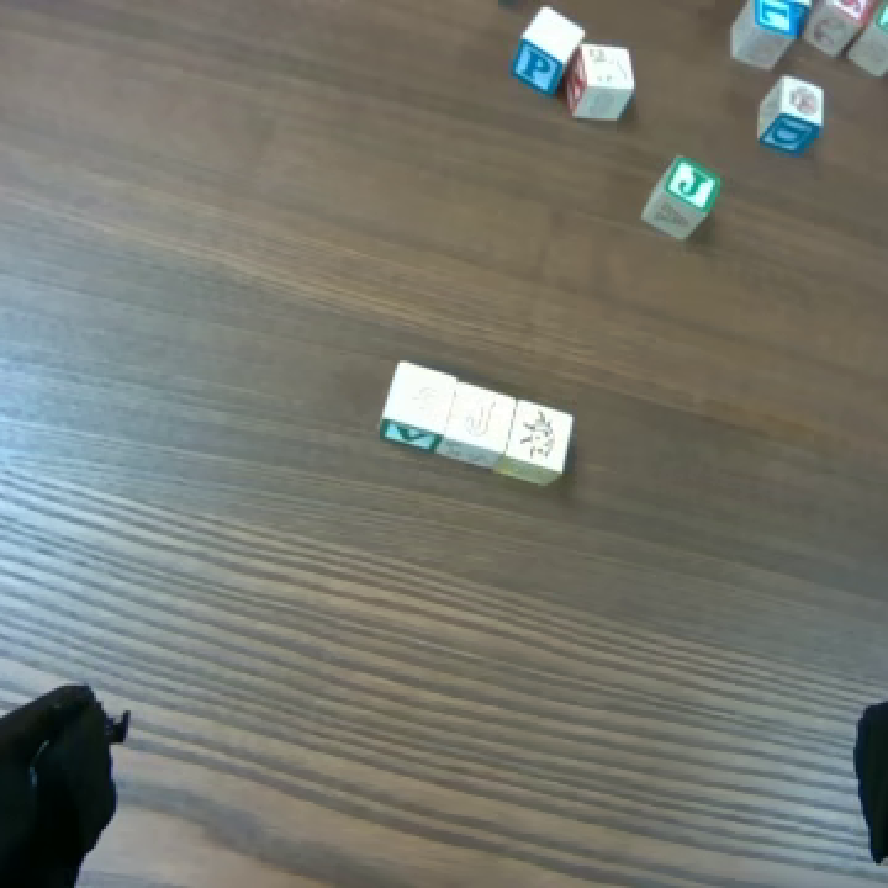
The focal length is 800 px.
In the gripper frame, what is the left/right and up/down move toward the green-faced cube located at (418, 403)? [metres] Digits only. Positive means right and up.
[-0.040, -0.076]
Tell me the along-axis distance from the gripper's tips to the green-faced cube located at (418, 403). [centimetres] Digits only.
27.8
